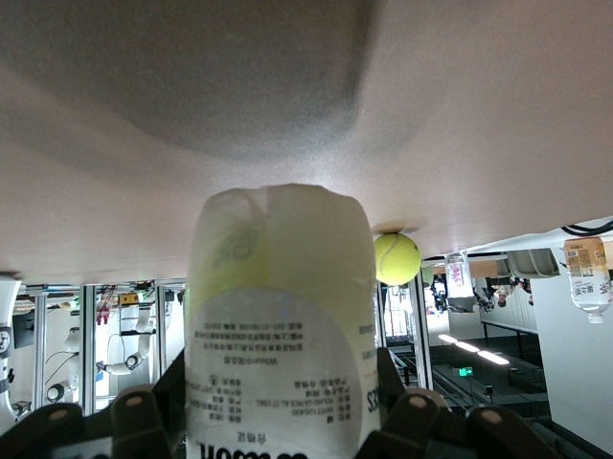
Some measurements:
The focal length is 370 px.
Looking at this frame, how far are the fingertips from the bottle at (282, 382), in millimeters? A rough figure will do. Number only. 57
Operator check: the tennis ball at (398, 257) left or right of TCP? right
Looking at this photo, what's the depth of the tennis ball at (398, 257), in millimeters? A rough figure will do. Number only. 455
